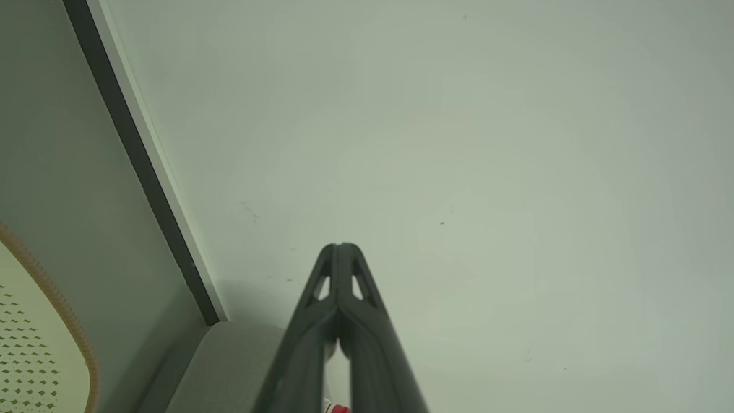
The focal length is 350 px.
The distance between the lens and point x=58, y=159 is 19 inches.
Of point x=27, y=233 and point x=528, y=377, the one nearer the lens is point x=27, y=233.
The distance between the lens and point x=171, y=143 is 24 inches.
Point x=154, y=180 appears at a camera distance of 25 inches.
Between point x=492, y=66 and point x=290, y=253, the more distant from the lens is point x=290, y=253.
